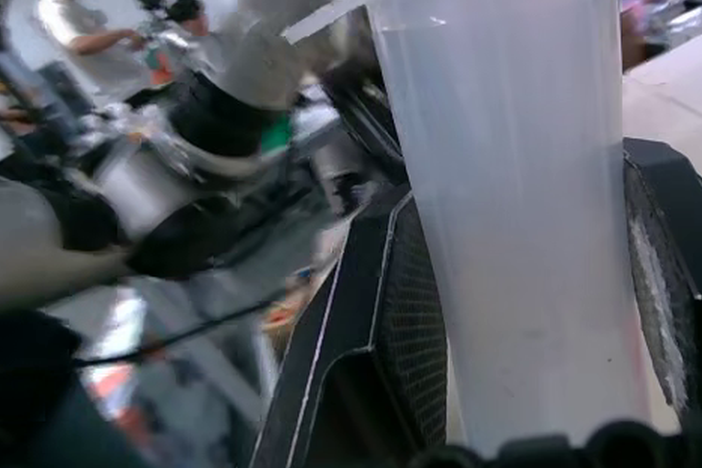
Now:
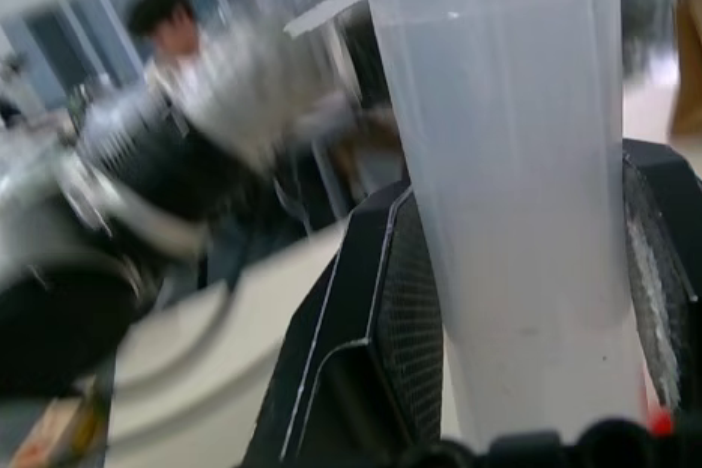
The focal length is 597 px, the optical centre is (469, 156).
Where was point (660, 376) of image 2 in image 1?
on the gripper
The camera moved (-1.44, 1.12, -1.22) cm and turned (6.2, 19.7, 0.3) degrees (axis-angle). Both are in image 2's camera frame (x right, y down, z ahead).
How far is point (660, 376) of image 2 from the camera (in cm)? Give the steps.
Same point in image 1: it moves with the camera, so can't triangulate
Depth ≈ 7.5 cm
